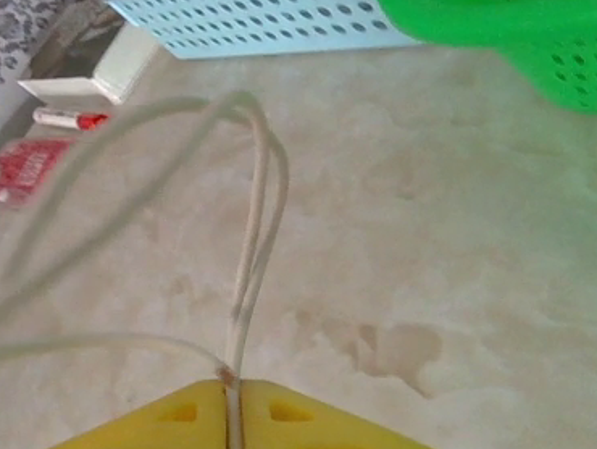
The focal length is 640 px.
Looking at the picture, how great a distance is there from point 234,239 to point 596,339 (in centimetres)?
19.3

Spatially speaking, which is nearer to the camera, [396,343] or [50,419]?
[396,343]

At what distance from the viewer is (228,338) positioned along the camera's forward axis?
32.5cm

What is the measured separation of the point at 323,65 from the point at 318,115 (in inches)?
1.72

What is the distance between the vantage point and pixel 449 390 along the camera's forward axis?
0.822 ft

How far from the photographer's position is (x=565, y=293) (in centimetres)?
24.5

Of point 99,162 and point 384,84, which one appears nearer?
point 384,84

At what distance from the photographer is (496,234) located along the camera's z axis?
27.3cm

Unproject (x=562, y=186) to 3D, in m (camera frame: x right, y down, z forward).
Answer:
(0.105, -0.016, 0.268)

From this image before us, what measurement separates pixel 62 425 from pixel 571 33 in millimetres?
328

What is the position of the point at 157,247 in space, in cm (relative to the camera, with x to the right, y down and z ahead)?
(-9.1, 1.5, 40.2)

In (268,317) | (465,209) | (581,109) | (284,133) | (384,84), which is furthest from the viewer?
(284,133)

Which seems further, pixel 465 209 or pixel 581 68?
pixel 465 209

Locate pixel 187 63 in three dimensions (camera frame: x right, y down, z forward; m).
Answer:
(-0.091, -0.132, 0.509)

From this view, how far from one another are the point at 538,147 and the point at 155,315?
0.727ft

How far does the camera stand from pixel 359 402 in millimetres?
269

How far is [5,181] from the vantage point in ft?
1.900

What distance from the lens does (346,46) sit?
386mm

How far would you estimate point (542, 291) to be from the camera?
251 millimetres

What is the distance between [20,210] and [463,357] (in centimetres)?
42.9

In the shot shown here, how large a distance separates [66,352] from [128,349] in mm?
59

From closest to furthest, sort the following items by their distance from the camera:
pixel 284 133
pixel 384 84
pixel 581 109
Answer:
pixel 581 109, pixel 384 84, pixel 284 133

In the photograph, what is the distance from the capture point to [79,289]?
428 millimetres
